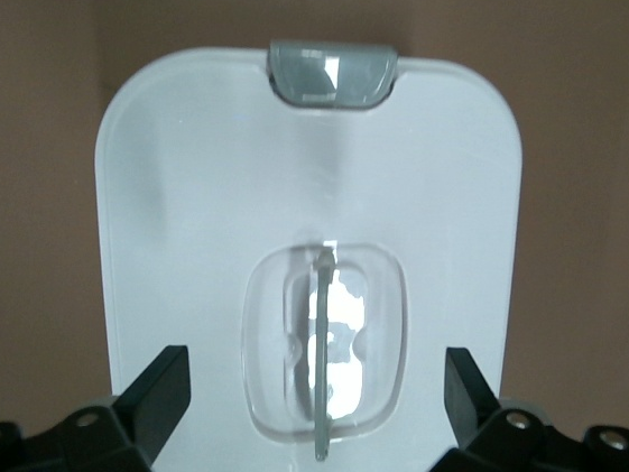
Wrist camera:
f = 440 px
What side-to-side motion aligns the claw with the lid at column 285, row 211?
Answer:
Around 2.1 centimetres to the left.
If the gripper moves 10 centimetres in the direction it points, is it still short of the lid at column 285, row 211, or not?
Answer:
No
